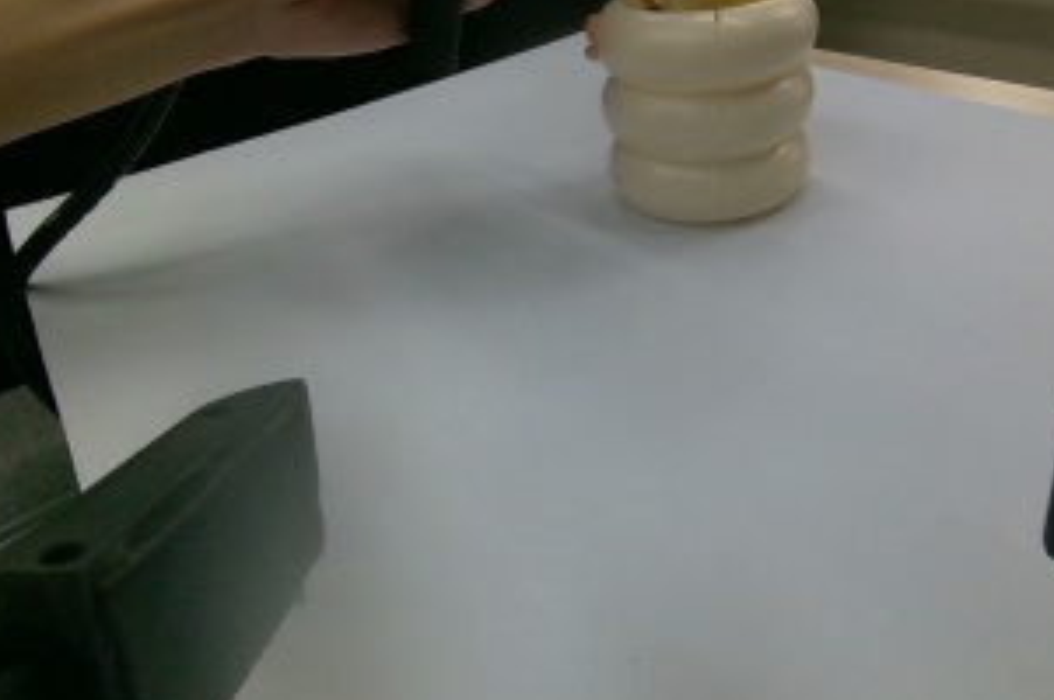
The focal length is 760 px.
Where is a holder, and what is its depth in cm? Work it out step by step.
Pixel: (709, 99)
Edge pixels: (607, 78), (813, 89)
Size in the image = √((813 − 607)² + (89 − 78)²) = 206 px
Physical size ≈ 9.5 cm
Depth = focal length × physical size / size in the image = 760 × 9.5 / 206 = 35.0 cm
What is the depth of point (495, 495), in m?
0.245
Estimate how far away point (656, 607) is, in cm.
20.4
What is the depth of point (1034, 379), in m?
0.258
